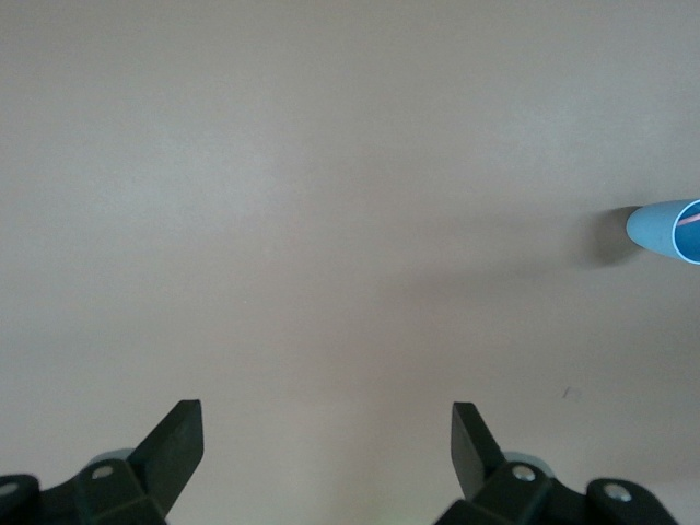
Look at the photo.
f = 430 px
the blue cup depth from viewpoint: 52.3 centimeters
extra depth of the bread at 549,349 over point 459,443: Not found
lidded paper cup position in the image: Not visible
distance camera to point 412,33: 55.3 centimeters
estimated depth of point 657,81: 56.7 centimeters
